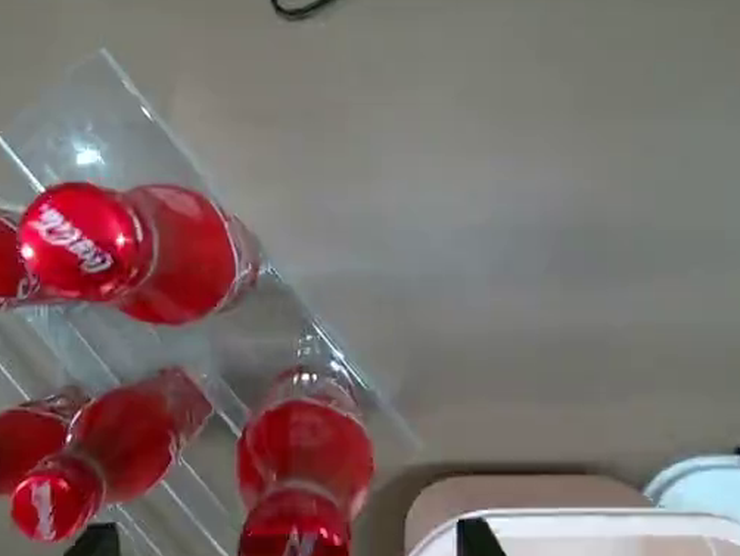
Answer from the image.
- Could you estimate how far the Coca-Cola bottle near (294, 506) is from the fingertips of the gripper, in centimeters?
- about 1.7 cm
